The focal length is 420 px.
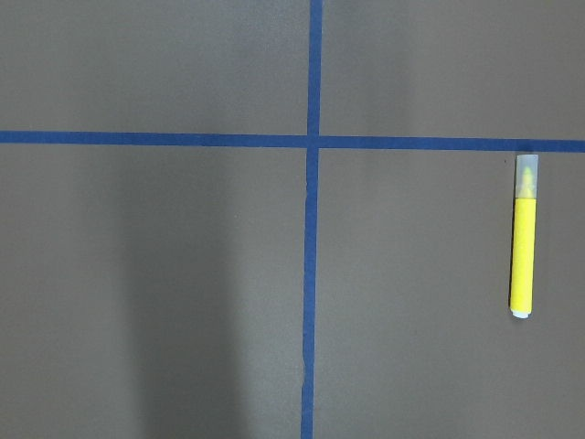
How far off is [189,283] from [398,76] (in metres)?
0.244

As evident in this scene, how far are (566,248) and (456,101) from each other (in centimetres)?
15.5

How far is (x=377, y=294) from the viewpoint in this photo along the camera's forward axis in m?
0.357

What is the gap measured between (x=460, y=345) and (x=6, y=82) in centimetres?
43.6

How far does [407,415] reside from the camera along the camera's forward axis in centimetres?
36.4

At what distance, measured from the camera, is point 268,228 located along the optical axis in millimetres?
352

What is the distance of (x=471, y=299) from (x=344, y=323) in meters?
0.110

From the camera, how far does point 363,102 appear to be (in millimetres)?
346

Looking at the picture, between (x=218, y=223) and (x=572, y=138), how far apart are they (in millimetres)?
303

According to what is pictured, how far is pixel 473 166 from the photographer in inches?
13.81

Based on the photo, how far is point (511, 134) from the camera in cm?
34.9

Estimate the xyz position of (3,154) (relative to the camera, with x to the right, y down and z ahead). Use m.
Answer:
(-0.239, -0.053, 0.346)

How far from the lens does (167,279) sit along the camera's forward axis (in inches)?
13.95

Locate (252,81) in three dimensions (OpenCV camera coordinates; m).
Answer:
(-0.033, -0.111, 0.344)

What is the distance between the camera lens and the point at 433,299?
358 mm

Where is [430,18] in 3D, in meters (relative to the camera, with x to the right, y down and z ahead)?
(0.113, -0.162, 0.342)

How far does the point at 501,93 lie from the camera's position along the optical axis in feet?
1.138

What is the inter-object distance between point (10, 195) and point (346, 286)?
0.952ft
